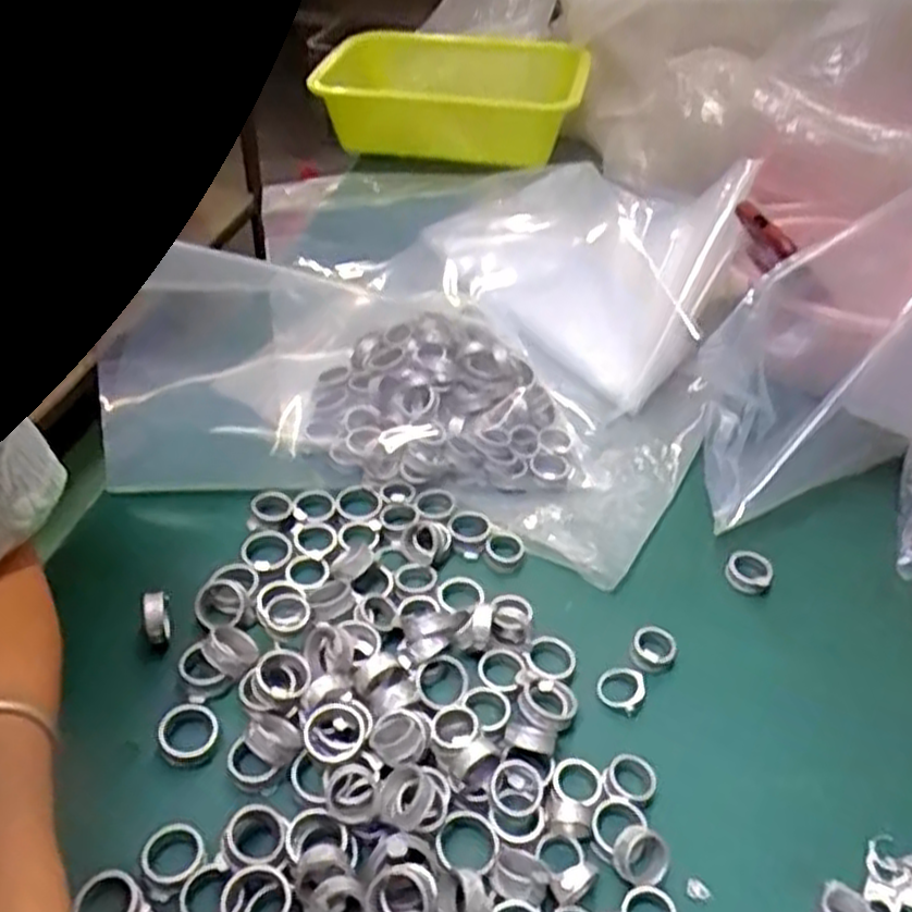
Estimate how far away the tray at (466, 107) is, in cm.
98.0
